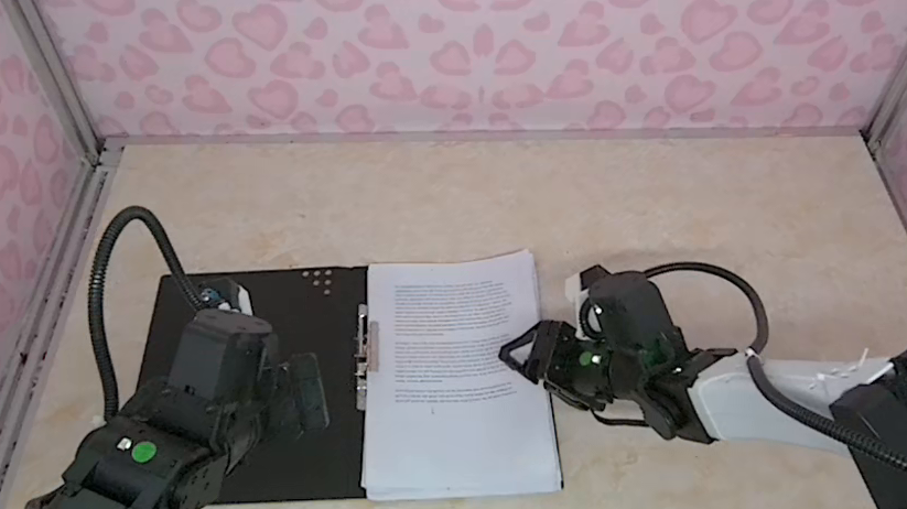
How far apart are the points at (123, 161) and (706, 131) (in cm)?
87.7
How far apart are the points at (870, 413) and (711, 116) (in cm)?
80.6
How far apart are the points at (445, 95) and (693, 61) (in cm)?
35.7
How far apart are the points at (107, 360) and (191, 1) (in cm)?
64.2
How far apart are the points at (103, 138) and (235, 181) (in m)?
0.237
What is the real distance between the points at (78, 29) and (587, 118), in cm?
73.3
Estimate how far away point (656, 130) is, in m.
1.262
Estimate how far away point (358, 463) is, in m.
0.899
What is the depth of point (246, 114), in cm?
124.0
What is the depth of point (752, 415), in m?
0.640
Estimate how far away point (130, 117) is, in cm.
124.1
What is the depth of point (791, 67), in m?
1.176
